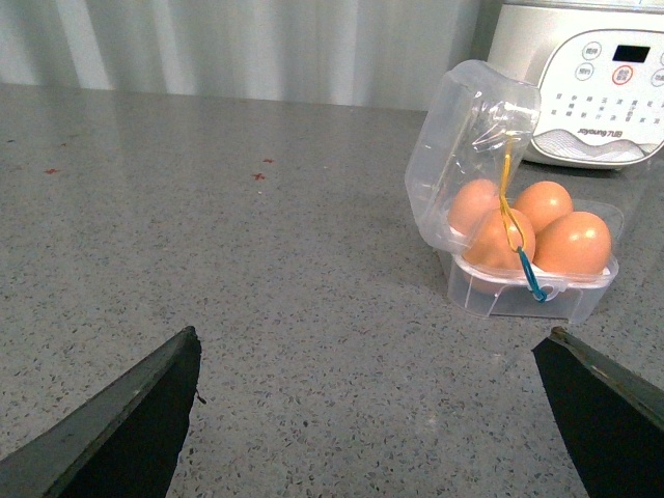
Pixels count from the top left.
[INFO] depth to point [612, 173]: 512 mm
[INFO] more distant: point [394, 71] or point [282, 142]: point [394, 71]
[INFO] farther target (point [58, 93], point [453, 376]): point [58, 93]
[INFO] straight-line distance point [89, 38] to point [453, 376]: 793 mm
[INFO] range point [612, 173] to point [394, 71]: 377 mm
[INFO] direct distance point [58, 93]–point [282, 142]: 456 mm
